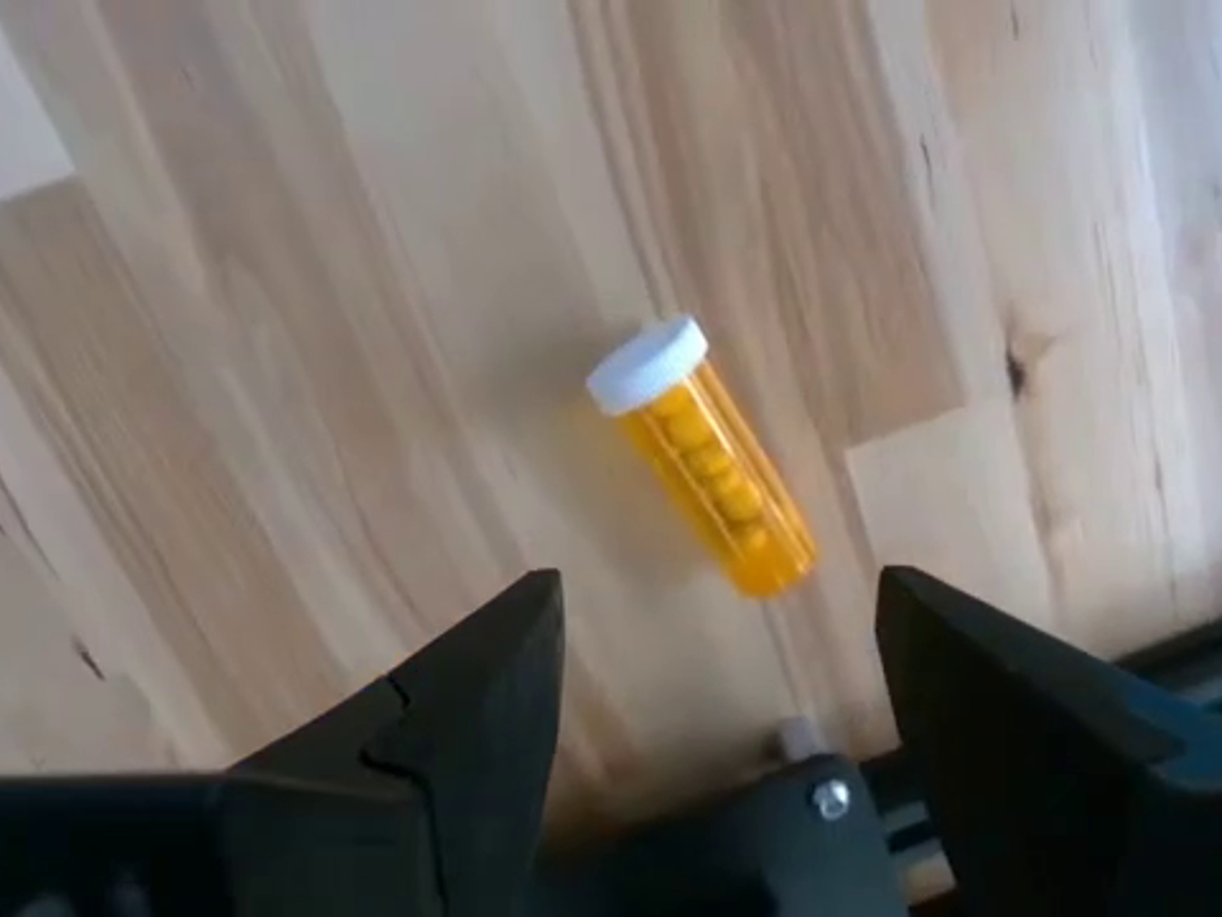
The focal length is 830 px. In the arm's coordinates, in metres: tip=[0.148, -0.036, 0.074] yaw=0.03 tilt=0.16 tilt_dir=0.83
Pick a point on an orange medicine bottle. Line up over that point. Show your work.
Orange medicine bottle: pixel (653, 383)
Where the gripper would land: (667, 462)
Error right in the image ≈ -0.003 m
Error up in the image ≈ 0.018 m
Image right, in the arm's axes = (cos(yaw), sin(yaw)) = (cos(0.03), sin(0.03)) = (1.000, 0.030)
Image up, in the arm's axes = (-sin(yaw), cos(yaw)) = (-0.030, 1.000)
Move = error right · image right + error up · image up = -0.003 · (1.000, 0.030) + 0.018 · (-0.030, 1.000) = (-0.004, 0.018) m
Target = tip + move = (0.148, -0.036) + (-0.004, 0.018) = (0.144, -0.018) m
Distance to move = √((-0.004)² + 0.018²) = 0.018 m
Lined up already (within 0.02 m)? 0.018 < 0.02, so yes
